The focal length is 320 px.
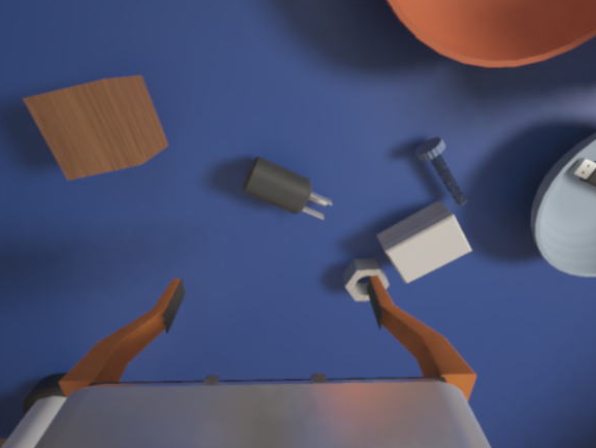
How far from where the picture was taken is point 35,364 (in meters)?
0.329

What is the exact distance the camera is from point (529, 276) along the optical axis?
29.2 centimetres

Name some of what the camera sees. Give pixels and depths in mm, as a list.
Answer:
- nut [360,270]: 264 mm
- bolt [433,154]: 218 mm
- charger [282,187]: 218 mm
- block [424,242]: 239 mm
- bowl [582,212]: 259 mm

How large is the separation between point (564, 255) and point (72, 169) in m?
0.359

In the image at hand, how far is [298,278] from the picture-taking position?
28.6 cm

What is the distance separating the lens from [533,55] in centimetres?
17.2

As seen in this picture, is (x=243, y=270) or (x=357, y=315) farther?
(x=357, y=315)

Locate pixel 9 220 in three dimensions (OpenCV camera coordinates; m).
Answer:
(-0.232, -0.003, 0.253)

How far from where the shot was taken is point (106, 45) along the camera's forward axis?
0.655 ft

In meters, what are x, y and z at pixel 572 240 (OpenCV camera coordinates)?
(0.224, 0.013, 0.264)

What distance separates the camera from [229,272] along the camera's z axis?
282 millimetres

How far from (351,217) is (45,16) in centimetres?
24.2

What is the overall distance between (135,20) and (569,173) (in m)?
0.322

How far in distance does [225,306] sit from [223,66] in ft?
0.666

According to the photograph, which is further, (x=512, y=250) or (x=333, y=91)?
(x=512, y=250)

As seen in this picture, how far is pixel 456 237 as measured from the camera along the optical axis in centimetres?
23.8

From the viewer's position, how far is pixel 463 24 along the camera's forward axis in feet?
0.618

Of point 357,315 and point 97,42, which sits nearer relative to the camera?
point 97,42
